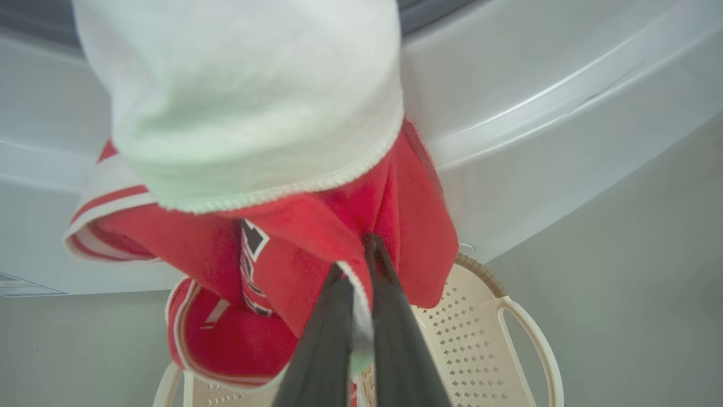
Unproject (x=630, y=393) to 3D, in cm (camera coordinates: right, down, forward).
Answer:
(41.1, 29.8, 38.8)

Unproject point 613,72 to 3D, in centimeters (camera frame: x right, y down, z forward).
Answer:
(12.4, -6.1, 12.8)

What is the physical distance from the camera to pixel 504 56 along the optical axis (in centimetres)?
13.2

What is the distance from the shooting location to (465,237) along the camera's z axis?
30.1 cm

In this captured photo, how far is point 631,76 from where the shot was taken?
0.13 meters

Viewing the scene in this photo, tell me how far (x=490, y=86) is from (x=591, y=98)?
5.1cm

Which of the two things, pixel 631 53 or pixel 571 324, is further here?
pixel 571 324

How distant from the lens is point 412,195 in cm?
13.5

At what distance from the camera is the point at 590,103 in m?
0.14

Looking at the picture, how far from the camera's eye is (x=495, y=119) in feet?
0.52

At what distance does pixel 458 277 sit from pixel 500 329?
5.6 centimetres

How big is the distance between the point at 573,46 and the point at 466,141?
6.8cm

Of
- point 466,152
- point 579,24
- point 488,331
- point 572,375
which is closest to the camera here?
point 579,24

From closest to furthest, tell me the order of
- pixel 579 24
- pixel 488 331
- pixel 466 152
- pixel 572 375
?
pixel 579 24 → pixel 466 152 → pixel 488 331 → pixel 572 375

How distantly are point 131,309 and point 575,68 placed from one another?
0.48 meters

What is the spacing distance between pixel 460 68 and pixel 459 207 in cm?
12.6

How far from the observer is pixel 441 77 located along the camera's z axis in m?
0.14

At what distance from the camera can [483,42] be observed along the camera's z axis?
0.412 ft

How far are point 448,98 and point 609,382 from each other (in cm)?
53.2

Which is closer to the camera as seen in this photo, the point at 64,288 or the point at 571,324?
the point at 64,288

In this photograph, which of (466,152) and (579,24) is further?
(466,152)

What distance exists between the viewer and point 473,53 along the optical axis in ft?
0.43

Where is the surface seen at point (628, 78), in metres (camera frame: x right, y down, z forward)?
(0.131, -0.058, 0.127)
